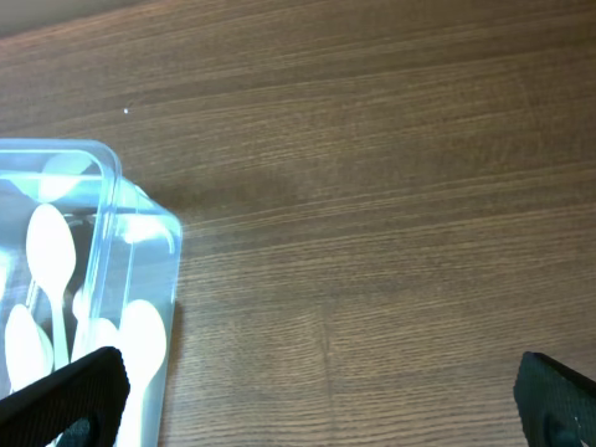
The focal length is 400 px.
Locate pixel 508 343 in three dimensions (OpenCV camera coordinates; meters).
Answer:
(0.128, 0.073, 0.237)

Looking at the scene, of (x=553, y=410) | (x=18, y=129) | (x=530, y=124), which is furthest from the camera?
(x=18, y=129)

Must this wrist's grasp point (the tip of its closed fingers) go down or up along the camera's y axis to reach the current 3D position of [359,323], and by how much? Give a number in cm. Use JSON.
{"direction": "down", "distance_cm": 2.9}

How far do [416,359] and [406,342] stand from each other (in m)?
0.012

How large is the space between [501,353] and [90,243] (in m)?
0.286

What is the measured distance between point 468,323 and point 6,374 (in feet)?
1.024

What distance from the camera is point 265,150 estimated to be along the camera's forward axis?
29.6cm

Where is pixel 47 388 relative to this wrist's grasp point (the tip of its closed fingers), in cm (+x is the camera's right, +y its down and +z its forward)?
(-4.9, -0.5, -2.1)

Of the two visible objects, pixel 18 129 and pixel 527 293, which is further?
pixel 18 129

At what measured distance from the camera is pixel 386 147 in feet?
0.920

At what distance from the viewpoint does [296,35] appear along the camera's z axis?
315 millimetres

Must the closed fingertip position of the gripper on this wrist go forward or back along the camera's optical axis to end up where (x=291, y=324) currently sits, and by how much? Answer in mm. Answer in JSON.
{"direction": "forward", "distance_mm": 168}

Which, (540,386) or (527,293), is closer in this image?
(540,386)

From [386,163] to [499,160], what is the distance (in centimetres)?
7.6

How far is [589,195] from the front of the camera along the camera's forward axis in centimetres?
24.9

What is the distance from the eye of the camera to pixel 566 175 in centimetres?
25.4

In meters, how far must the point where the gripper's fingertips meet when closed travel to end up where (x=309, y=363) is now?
0.169

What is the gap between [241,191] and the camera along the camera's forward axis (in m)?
0.291

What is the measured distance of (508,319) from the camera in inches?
9.44

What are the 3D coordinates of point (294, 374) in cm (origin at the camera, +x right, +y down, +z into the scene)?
(-0.2, 9.5, 25.5)

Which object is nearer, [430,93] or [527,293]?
[527,293]

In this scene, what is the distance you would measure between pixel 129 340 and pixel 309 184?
16.2cm

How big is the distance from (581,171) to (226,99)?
25.6 cm

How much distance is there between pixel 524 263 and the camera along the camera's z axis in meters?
0.246

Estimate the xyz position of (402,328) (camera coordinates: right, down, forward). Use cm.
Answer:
(6.6, 6.6, 25.0)

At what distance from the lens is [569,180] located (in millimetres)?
253

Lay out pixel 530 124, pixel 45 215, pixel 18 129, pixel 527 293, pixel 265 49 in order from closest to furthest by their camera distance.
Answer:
pixel 527 293 → pixel 530 124 → pixel 45 215 → pixel 265 49 → pixel 18 129
